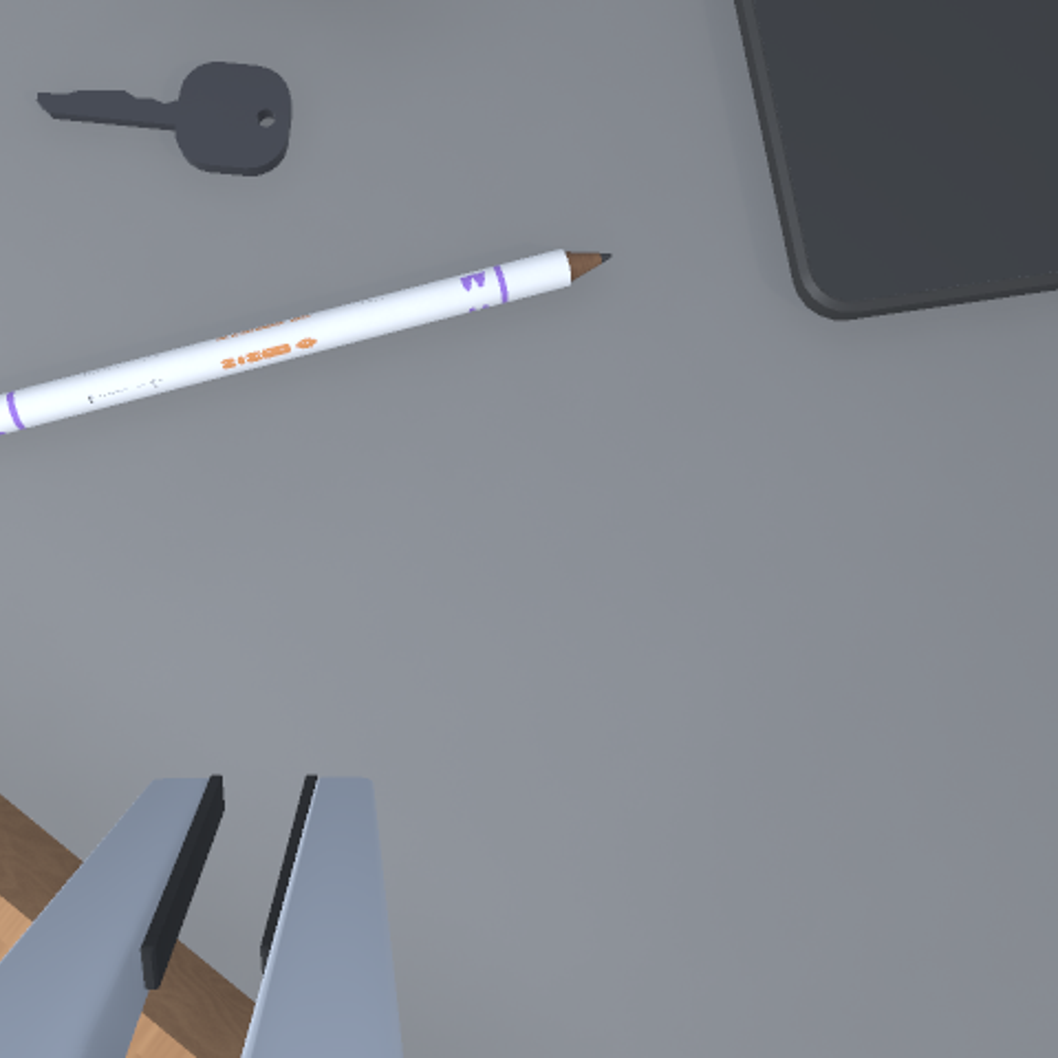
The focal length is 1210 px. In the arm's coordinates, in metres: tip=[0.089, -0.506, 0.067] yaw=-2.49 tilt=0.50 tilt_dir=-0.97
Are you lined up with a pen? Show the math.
Pen: at (243, 351)
Going straight down, the gripper lands at: (338, 767)
Offset right in the image ≈ -0.020 m
Offset up in the image ≈ 0.082 m
Image right, in the arm's axes = (cos(yaw), sin(yaw)) = (cos(-2.49), sin(-2.49)) = (-0.795, -0.606)
Image up, in the arm's axes = (-sin(yaw), cos(yaw)) = (0.606, -0.795)
Move = offset right * image right + offset up * image up = -0.020 * (-0.795, -0.606) + 0.082 * (0.606, -0.795) = (0.066, -0.053) m
Goal = tip + move = (0.089, -0.506) + (0.066, -0.053) = (0.155, -0.559) m
Length of the move = sqrt(0.066^2 + (-0.053)^2) = 0.085 m
Lined up (within 0.02 m)? 0.085 >= 0.02, so no
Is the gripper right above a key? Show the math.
Key: at (201, 115)
Going straight down, the gripper lands at: (338, 767)
Offset right in the image ≈ -0.032 m
Offset up in the image ≈ 0.136 m
Image right, in the arm's axes = (cos(yaw), sin(yaw)) = (cos(-2.49), sin(-2.49)) = (-0.795, -0.606)
Image up, in the arm's axes = (-sin(yaw), cos(yaw)) = (0.606, -0.795)
Move = offset right * image right + offset up * image up = -0.032 * (-0.795, -0.606) + 0.136 * (0.606, -0.795) = (0.108, -0.089) m
Goal = tip + move = (0.089, -0.506) + (0.108, -0.089) = (0.197, -0.595) m
Length of the move = sqrt(0.108^2 + (-0.089)^2) = 0.140 m
Lined up (within 0.02 m)? 0.140 >= 0.02, so no
